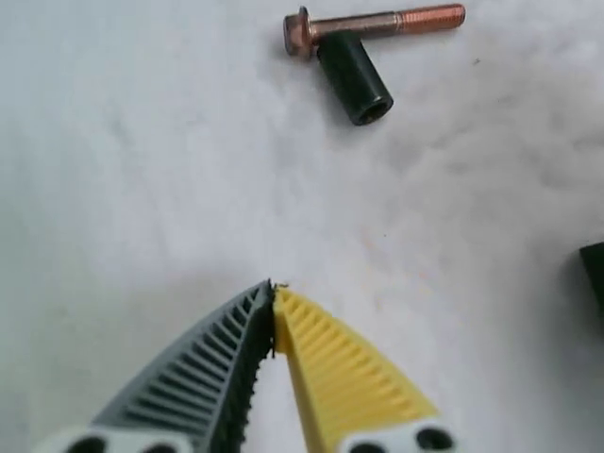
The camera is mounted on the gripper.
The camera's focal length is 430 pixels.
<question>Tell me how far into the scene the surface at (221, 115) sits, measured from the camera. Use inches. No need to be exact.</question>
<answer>I'd say 7 in.</answer>
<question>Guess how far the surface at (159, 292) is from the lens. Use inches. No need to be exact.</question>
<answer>Somewhere near 6 in.</answer>
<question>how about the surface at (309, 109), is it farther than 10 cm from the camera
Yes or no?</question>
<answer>yes</answer>
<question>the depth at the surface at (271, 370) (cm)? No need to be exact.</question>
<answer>It's 15 cm away.</answer>
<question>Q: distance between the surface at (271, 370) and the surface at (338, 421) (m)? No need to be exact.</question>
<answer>Somewhere around 0.07 m.</answer>
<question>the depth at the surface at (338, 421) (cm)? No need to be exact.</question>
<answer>8 cm from the camera.</answer>
